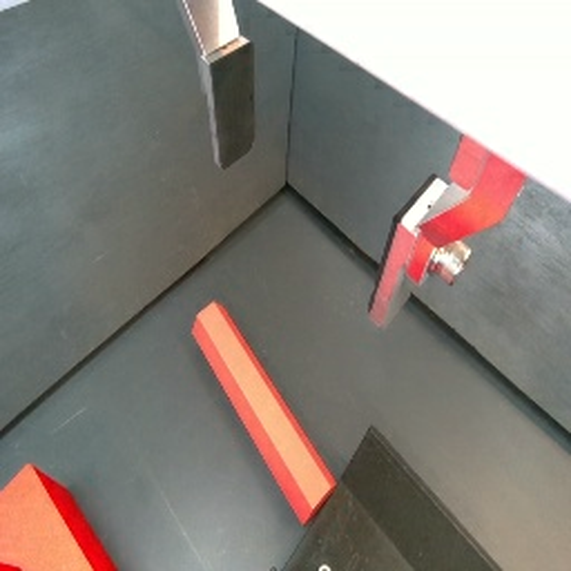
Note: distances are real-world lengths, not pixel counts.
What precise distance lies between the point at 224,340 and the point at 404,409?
0.517 ft

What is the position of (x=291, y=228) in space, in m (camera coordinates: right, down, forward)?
(0.014, -0.049, 0.387)

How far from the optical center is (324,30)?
80 mm

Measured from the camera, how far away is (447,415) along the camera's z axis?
0.29 m

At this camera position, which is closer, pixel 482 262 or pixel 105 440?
pixel 105 440

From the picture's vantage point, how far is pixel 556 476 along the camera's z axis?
269 millimetres

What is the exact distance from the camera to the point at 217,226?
14.35 inches

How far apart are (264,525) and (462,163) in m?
0.23

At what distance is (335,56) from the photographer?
1.245ft

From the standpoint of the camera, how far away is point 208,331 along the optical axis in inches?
11.54

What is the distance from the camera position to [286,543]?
24.8cm

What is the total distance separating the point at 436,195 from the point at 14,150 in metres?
0.31

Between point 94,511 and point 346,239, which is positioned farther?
point 346,239

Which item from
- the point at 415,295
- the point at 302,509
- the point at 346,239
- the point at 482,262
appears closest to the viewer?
the point at 302,509

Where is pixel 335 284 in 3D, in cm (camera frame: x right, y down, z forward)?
(5.7, -0.3, 35.3)

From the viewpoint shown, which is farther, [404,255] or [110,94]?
[110,94]

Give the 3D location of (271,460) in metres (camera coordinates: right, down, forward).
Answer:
(-0.006, 0.095, 0.254)

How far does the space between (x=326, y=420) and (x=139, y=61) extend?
293mm

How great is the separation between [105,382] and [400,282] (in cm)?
27.3

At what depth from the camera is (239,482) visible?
0.27m

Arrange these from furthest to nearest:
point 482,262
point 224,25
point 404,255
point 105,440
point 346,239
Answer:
point 346,239 → point 482,262 → point 105,440 → point 224,25 → point 404,255

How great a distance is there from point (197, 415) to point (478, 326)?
0.25 metres

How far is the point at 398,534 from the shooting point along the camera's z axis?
0.24 m
